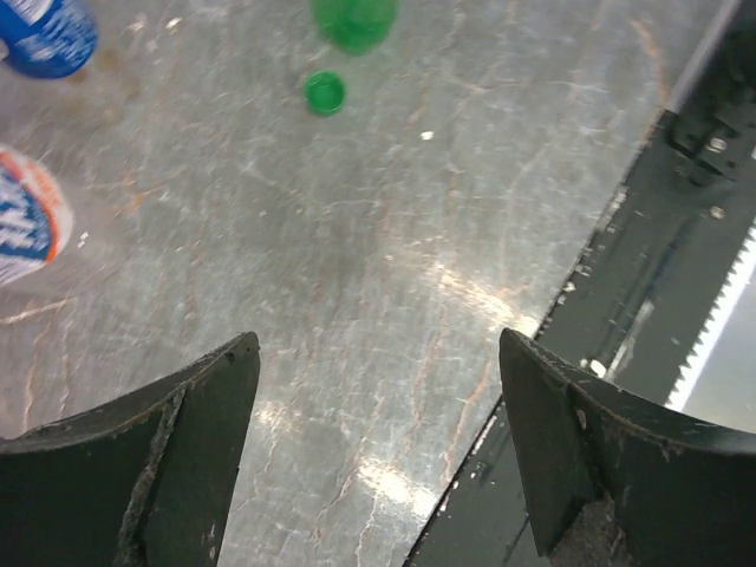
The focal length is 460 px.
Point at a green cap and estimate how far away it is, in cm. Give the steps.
Pixel: (324, 92)
Edges: (324, 71), (324, 116)
Size in pixels = 116 - 71 = 45 px
Physical size: about 3.4 cm
Distance = focal length * physical size / size in pixels = 460 * 3.4 / 45 = 34.8 cm
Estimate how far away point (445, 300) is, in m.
0.343
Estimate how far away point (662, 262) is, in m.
0.364
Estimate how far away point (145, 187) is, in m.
0.324
